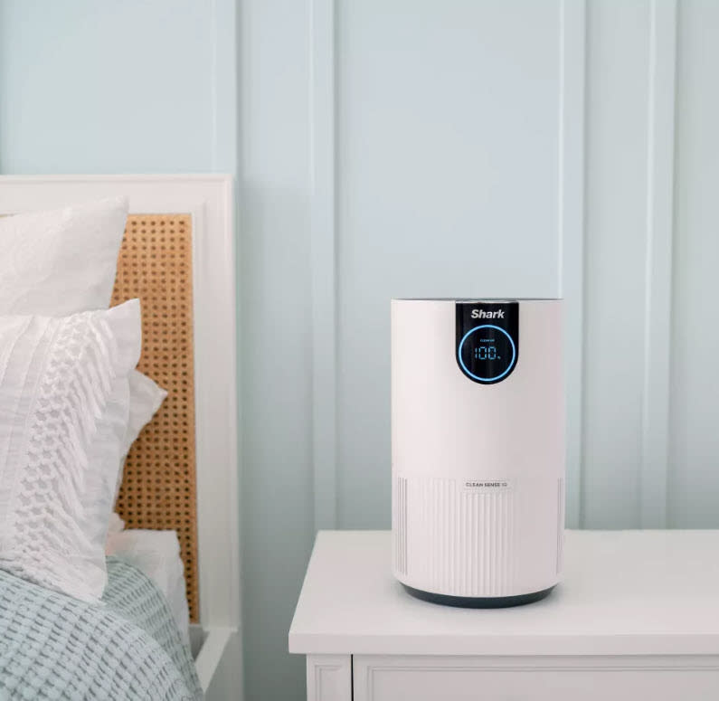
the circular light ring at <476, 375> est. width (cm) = 7
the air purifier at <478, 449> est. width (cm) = 21
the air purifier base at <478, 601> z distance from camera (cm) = 153
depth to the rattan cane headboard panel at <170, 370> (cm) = 194
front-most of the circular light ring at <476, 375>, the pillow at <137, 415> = circular light ring
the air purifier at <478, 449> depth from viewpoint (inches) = 60
